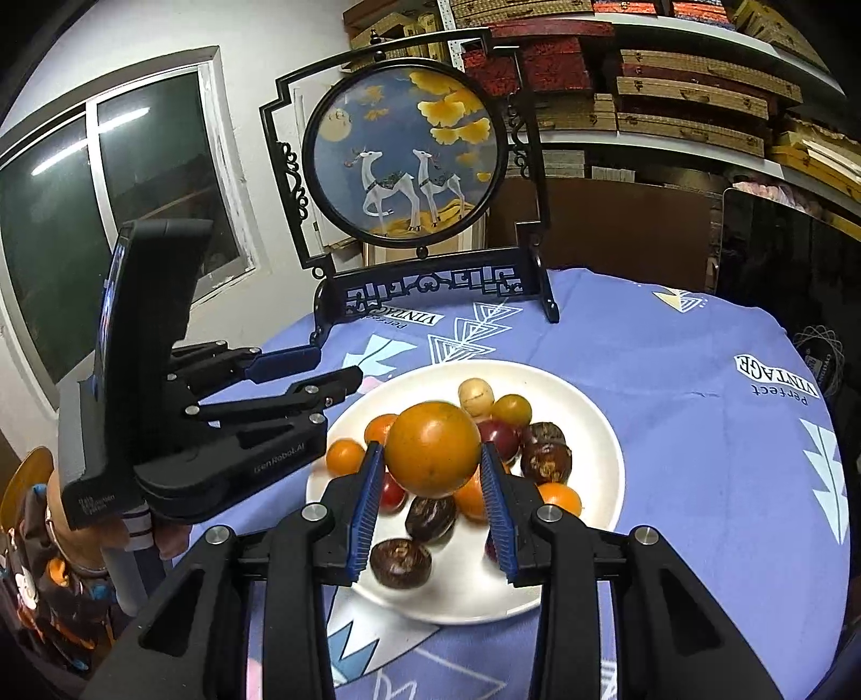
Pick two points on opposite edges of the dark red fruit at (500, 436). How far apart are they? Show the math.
Physical size ≈ 3.7 cm
Edge pixels: (484, 421), (517, 453)
Size in the image = √((517 - 484)² + (453 - 421)²) = 46 px
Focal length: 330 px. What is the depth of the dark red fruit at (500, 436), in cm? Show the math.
Depth = focal length × physical size / size in the image = 330 × 3.7 / 46 = 26.5 cm
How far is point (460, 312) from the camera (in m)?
0.530
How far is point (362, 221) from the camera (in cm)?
47.0
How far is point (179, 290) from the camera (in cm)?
7.7
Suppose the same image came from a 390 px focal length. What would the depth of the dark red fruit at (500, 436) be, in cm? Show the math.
Depth = focal length × physical size / size in the image = 390 × 3.7 / 46 = 31.4 cm
